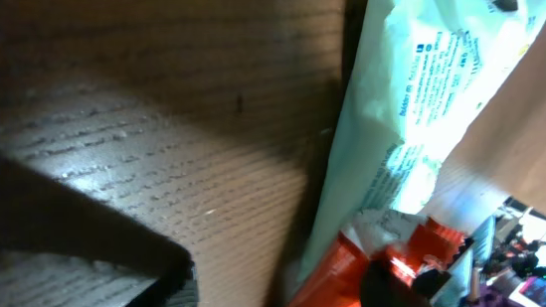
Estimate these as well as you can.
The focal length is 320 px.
Input: Is the gap between the camera and the spot at pixel <390, 31> smaller than 2 in? Return a boolean.
Output: false
Input: Guess how far the spot at pixel <239, 286> is from the lens.
Output: 4.9 in
Input: Guess how far the spot at pixel <351, 110> is from the lens.
Output: 3.9 in
Input: the depth at the spot at pixel <357, 56>?
Output: 3.6 in
Input: Does the gap between the lens and the spot at pixel <449, 2> exceed 2 in? Return a boolean.
Output: true
Input: What is the true 3D distance from the spot at pixel <390, 31> to the spot at pixel <357, 56>?
Output: 0.6 in
Input: Distance of the spot at pixel <351, 110> relative to the spot at pixel <239, 286>?
Output: 3.1 in
